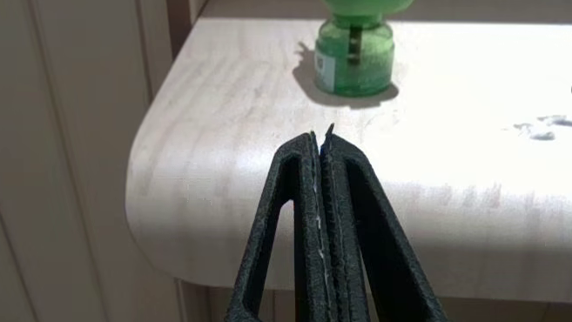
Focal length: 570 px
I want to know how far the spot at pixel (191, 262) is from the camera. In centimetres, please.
27.0 cm

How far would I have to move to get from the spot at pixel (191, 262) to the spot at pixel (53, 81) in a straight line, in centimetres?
49.2 cm

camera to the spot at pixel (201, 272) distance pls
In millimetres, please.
272 mm

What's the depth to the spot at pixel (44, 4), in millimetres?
624 mm

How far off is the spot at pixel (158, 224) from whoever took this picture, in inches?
10.4 in

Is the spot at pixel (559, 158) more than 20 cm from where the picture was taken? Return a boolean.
true

